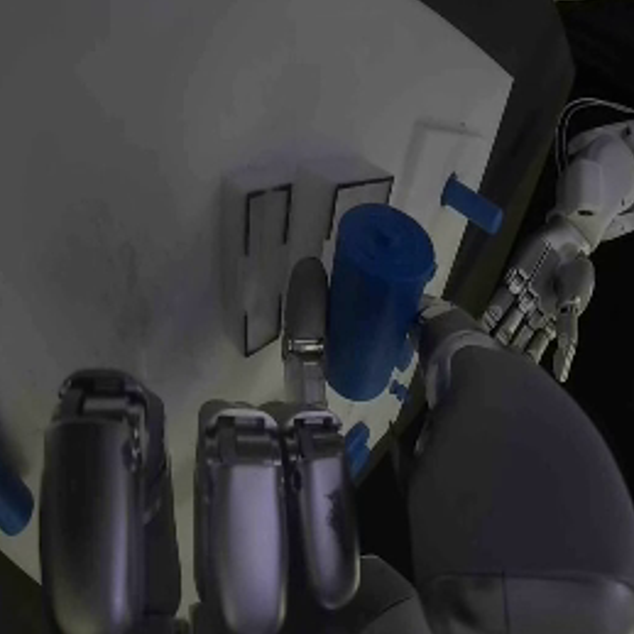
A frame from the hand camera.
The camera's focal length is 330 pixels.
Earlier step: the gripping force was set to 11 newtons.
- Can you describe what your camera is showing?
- My metallic robot fingers are around a blue cylinder above a pale table with white blocks and smaller blue pieces, and another robotic hand is off to the right.
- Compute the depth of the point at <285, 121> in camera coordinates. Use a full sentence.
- The camera sees the point at <285, 121> at a depth of 4 in.
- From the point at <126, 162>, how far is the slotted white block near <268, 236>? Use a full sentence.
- The segment joining the point at <126, 162> and the slotted white block near <268, 236> has a length of 2 in.
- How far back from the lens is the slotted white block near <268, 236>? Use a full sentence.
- Seen from the camera, the slotted white block near <268, 236> lies at a depth of 5 in.
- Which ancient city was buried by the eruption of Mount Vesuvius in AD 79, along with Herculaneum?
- Pompeii was buried by that eruption.
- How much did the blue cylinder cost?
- I can't tell its price from the photo.
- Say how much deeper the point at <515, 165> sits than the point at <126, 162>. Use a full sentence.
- The difference in camera distance, the point at <515, 165> minus the point at <126, 162>, is 12 in.
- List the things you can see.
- I see a blue cylinder, white blocks with dark outlines, small blue pieces, a pale table and robotic hands.
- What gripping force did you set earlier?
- 11 newtons.
